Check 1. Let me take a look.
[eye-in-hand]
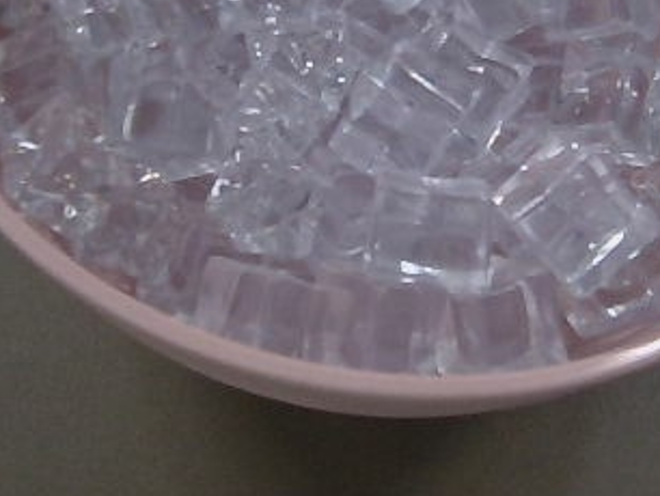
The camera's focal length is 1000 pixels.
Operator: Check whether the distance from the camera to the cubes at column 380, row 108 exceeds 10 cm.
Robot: Yes.
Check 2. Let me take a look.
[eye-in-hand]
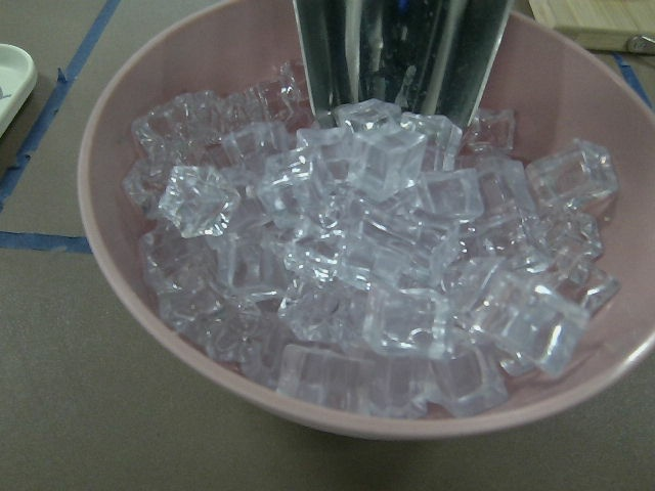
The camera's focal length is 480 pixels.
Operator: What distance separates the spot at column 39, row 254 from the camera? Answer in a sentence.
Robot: I'd estimate 24.3 cm.
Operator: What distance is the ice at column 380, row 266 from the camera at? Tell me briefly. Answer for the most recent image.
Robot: Roughly 17.6 cm from the viewpoint.
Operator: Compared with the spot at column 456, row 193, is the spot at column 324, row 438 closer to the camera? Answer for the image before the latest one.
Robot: No.
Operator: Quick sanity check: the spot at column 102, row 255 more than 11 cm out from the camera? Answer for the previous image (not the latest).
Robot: Yes.
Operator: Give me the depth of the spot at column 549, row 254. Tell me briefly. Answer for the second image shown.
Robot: Roughly 19.0 cm from the viewpoint.
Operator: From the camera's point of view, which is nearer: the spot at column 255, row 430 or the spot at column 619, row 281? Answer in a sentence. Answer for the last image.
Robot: Pretty sure it's the spot at column 619, row 281.
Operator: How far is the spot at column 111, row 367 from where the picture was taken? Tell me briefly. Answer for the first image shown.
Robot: Approximately 25.4 cm.
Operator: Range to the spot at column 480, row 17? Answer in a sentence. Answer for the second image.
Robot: It's about 18.7 cm away.
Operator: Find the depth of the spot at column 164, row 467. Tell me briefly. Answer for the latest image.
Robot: 19.1 cm from the camera.
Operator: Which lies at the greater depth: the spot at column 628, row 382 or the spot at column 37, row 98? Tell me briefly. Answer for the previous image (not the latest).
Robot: The spot at column 628, row 382, by depth.
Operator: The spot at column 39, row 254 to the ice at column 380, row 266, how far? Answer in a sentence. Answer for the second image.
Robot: I get 18.0 cm.
